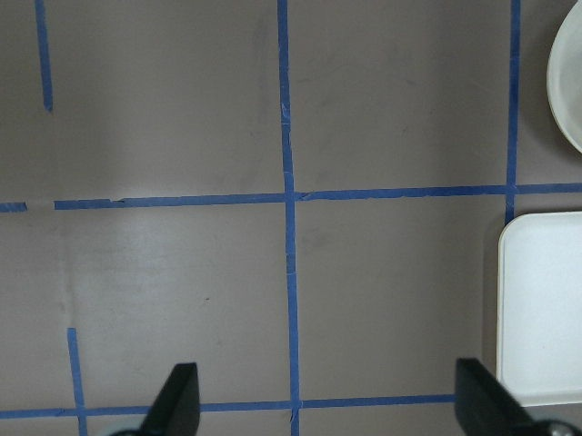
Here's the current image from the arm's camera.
1. At what distance from the camera does point (306, 52) appear? Reply in plain English.
Approximately 43.1 cm.
2. Is point (148, 86) in excess of 30 cm from the lens?
yes
3. What's the z-distance of point (145, 399) from the camera? Reply in plain English.
The camera is 48.5 cm from point (145, 399).
